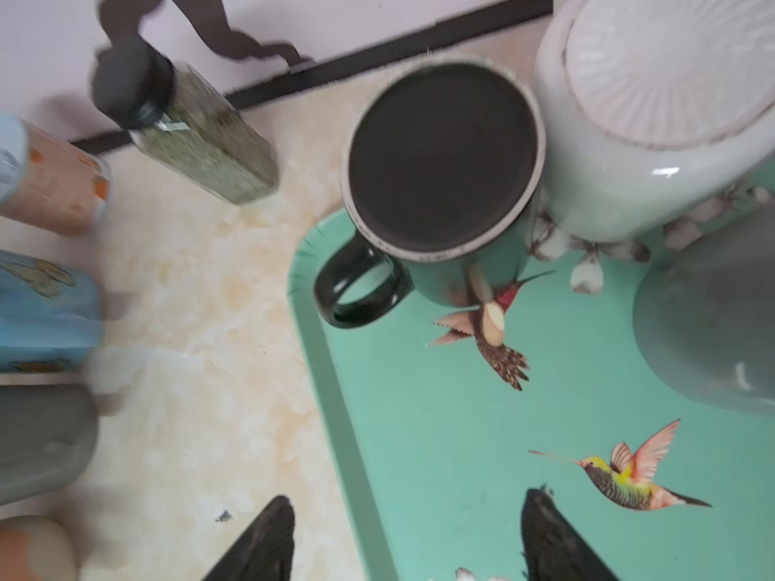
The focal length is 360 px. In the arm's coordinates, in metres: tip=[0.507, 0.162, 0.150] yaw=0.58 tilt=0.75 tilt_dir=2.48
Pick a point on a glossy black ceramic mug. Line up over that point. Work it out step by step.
Glossy black ceramic mug: at (443, 164)
Spot straight below the gripper: (463, 447)
Offset right in the picture ≈ 0.011 m (as if seen from straight overhead; perspective puts the point's pixel left of the landing spot)
Offset up in the picture ≈ 0.108 m
Picture right, in the arm's axes = (cos(yaw), sin(yaw)) = (cos(0.58), sin(0.58)) = (0.836, 0.548)
Picture up, in the arm's axes = (-sin(yaw), cos(yaw)) = (-0.548, 0.836)
Move = offset right * picture right + offset up * picture up = 0.011 * (0.836, 0.548) + 0.108 * (-0.548, 0.836) = (-0.050, 0.096) m
Target = tip + move = (0.507, 0.162) + (-0.050, 0.096) = (0.457, 0.258) m
Distance to move = sqrt((-0.050)^2 + 0.096^2) = 0.108 m
Lined up already (within 0.02 m)? 0.108 >= 0.02, so no
